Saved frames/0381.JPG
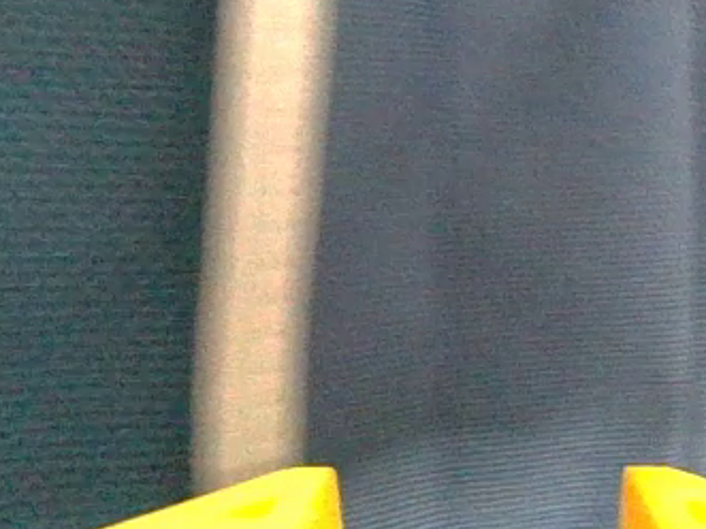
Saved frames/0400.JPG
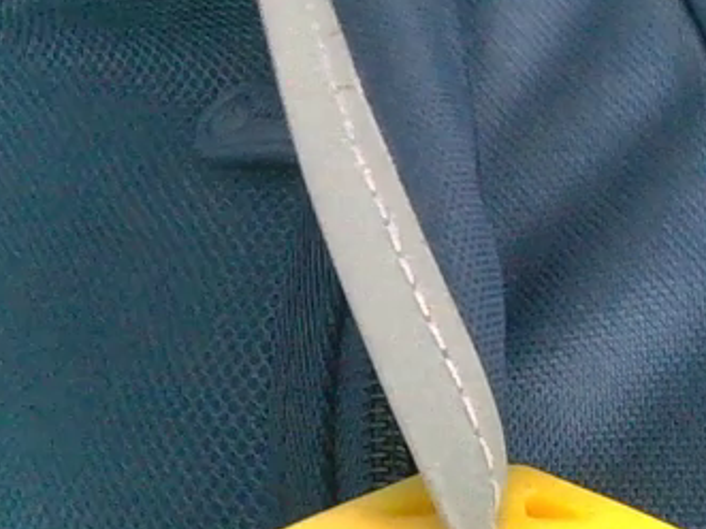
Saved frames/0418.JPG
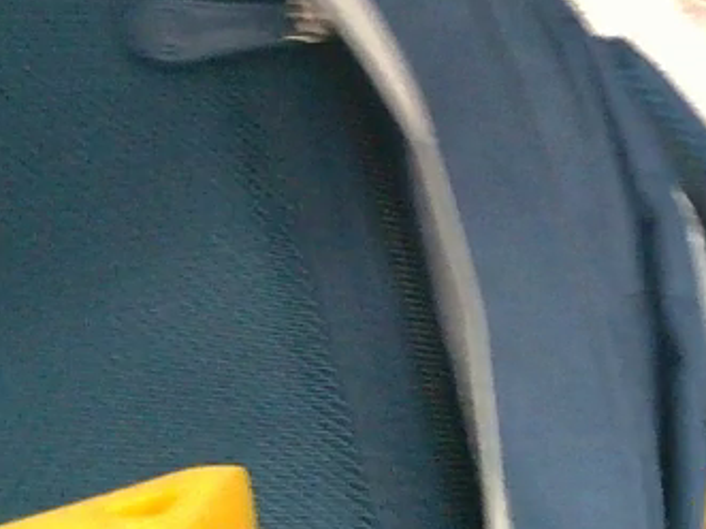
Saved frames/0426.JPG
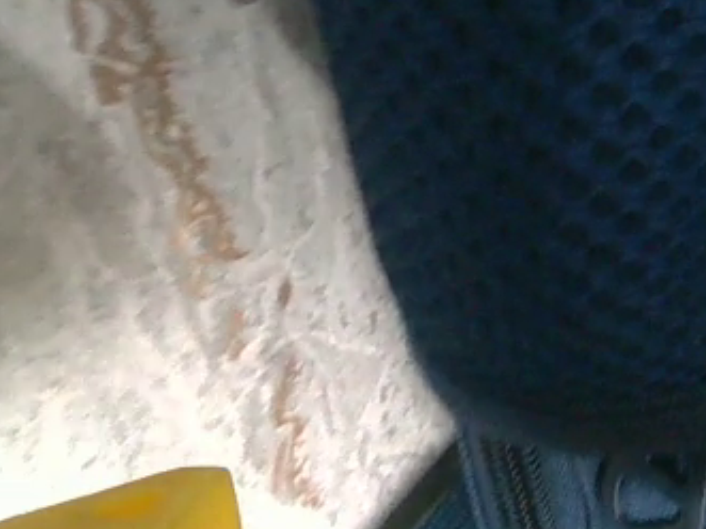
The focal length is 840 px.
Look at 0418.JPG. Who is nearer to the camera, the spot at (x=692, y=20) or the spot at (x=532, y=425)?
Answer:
spot at (x=532, y=425)
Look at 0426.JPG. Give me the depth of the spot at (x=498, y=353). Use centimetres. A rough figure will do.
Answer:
9
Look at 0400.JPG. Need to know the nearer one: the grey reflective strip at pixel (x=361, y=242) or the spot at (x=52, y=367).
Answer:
grey reflective strip at pixel (x=361, y=242)
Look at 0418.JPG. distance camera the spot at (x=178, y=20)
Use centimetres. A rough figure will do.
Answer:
17
